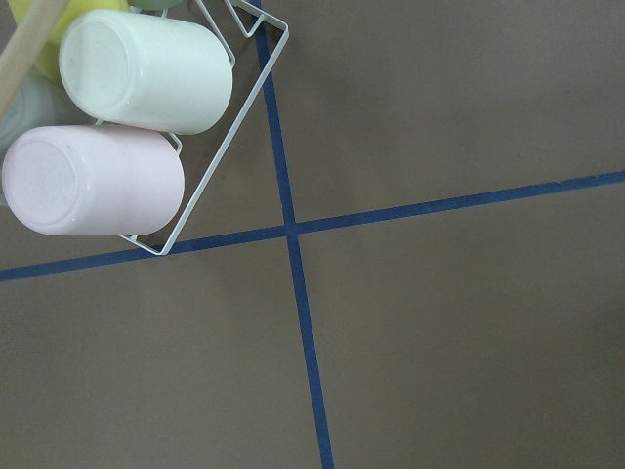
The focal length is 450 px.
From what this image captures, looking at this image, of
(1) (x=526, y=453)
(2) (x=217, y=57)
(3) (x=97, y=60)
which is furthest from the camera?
(1) (x=526, y=453)

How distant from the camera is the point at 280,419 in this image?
38.8 cm

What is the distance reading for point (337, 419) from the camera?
387 millimetres

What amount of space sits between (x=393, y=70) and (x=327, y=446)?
330mm

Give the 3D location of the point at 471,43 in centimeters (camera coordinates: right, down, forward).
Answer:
(14.0, -17.1, 40.1)

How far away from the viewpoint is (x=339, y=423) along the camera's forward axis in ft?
1.268

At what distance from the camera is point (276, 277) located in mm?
394

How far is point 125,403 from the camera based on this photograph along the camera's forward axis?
0.391 metres

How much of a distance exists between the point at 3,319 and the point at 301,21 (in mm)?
372

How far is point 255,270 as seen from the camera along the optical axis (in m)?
0.395

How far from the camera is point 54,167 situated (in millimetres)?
236

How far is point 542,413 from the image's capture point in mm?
383

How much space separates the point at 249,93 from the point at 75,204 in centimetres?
20.9

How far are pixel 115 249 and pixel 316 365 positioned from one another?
202mm

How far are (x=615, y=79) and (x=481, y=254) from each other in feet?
0.640

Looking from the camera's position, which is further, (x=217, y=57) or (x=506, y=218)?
(x=506, y=218)

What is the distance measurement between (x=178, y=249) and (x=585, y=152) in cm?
36.4

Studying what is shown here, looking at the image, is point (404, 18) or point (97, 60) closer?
point (97, 60)

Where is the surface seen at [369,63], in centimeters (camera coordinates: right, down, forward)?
(5.0, -15.3, 40.2)

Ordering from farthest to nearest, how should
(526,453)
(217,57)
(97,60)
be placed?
(526,453), (217,57), (97,60)

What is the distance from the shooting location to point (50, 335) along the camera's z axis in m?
0.396

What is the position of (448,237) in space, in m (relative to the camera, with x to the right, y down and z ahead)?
(0.117, 0.001, 0.393)
